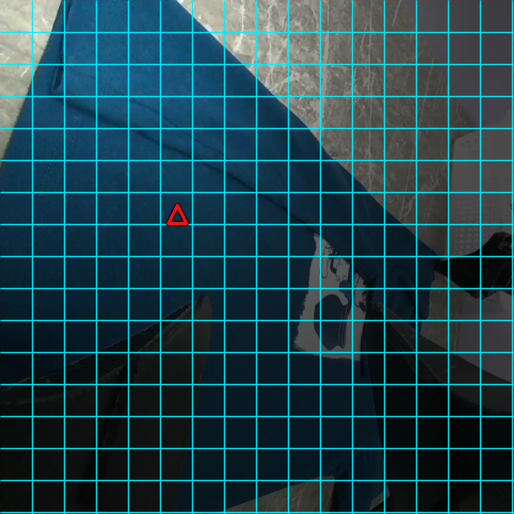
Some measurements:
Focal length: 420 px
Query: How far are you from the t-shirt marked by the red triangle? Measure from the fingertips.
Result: Approx. 6.2 inches
